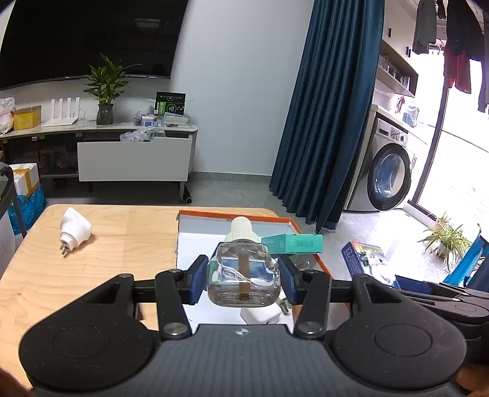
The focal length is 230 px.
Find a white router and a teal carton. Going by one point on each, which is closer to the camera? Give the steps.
White router: pixel (70, 119), depth ~ 105.5 cm
Teal carton: pixel (289, 243), depth ~ 33.4 cm
Comparison: 33.4 < 105.5
Closer: teal carton
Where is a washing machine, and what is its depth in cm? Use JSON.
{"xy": [381, 186], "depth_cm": 153.2}
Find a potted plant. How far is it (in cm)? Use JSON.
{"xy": [107, 81], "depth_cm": 95.1}
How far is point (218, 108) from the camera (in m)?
1.51
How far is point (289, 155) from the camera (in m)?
1.58
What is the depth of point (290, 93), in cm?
159.3
